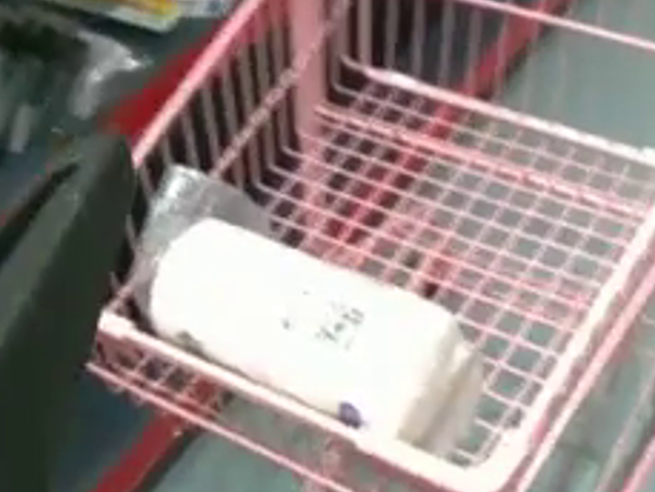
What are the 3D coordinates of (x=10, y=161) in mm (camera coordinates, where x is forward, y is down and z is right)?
(963, -85, -315)

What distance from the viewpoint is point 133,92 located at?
1.024 meters

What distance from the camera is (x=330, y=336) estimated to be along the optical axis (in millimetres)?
492

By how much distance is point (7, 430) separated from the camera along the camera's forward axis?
93 millimetres

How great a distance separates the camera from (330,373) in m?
0.487

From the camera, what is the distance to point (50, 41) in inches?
40.37

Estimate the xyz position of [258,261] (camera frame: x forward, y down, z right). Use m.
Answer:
(0.526, 0.008, -0.038)

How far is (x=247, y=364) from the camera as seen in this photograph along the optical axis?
51.3 cm

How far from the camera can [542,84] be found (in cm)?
163.0

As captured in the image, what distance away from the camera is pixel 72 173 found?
119 mm

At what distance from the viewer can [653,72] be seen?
5.371 feet
